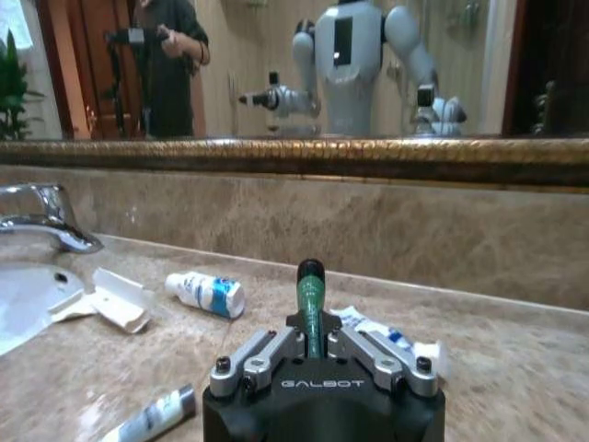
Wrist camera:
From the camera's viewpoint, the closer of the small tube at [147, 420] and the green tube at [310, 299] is the green tube.
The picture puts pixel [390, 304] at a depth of 45 centimeters.
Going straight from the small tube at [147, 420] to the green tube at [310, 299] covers 19 centimeters.
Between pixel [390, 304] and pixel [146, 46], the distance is 164 centimeters.
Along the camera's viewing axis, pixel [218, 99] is 220 centimeters out.
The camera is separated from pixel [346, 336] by 17 centimeters.
